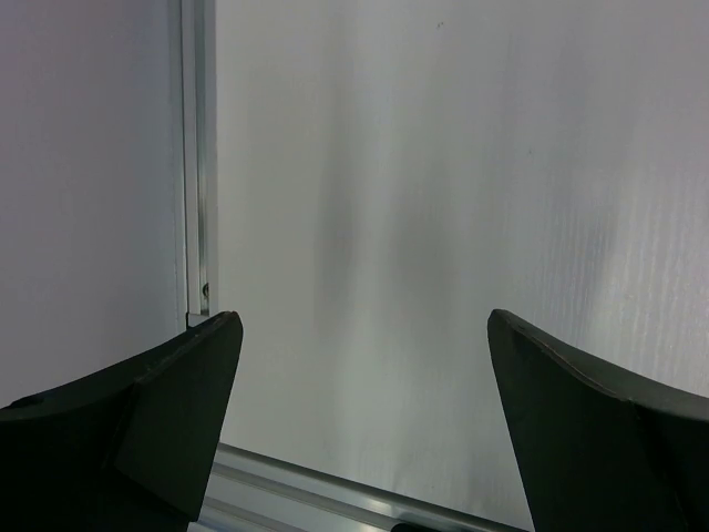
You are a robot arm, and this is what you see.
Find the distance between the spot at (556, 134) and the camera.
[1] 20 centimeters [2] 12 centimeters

1

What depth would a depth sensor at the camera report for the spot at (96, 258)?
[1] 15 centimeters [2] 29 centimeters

2

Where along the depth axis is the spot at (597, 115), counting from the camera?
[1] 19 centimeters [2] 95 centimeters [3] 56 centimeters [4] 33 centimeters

1

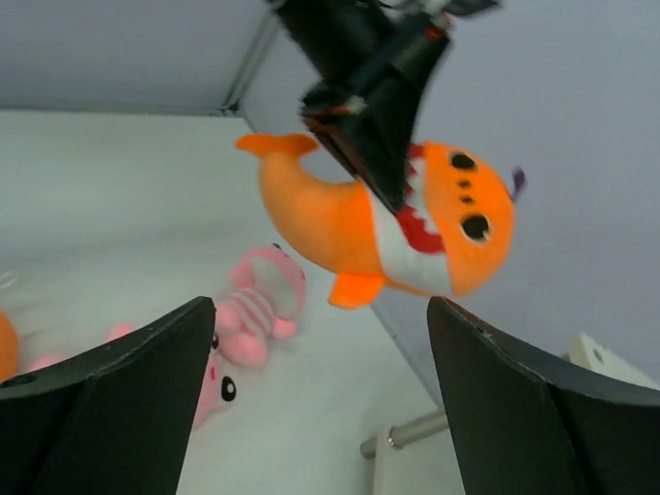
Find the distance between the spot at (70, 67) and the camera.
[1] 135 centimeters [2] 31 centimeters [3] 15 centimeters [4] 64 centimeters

4

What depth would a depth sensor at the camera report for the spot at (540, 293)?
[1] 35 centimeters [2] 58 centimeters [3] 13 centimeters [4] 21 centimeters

2

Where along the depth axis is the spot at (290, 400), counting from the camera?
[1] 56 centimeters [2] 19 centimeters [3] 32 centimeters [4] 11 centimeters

1

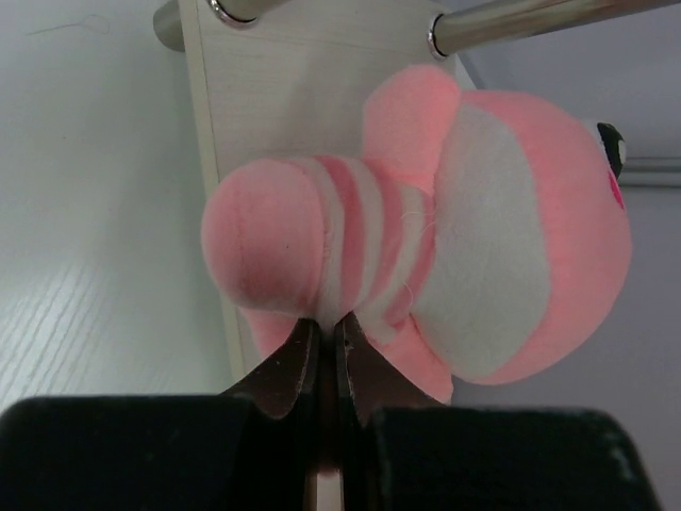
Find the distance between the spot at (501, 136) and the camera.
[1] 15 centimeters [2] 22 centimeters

1

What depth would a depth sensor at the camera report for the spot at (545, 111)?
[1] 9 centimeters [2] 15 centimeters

2

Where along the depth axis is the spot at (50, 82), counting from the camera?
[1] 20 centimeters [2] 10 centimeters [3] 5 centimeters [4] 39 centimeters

1

